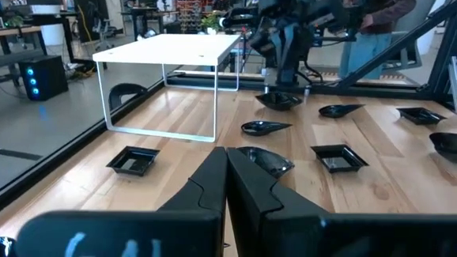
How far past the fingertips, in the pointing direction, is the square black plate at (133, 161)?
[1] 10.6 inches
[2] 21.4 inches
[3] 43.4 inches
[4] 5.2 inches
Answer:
1
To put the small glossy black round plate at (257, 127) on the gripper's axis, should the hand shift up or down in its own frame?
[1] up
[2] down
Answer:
2
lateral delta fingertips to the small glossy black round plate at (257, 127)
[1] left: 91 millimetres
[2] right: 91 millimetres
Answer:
2
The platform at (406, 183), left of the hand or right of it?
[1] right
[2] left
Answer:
1
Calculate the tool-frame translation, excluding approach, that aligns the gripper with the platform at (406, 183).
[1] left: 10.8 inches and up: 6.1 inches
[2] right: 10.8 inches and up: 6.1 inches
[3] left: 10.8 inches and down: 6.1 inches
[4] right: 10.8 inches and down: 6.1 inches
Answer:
4
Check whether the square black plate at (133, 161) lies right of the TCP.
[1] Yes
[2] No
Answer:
2
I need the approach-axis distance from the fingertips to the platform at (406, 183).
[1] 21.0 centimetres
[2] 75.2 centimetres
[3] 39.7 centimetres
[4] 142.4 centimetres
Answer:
1
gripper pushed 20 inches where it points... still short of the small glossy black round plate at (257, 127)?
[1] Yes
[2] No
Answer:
2
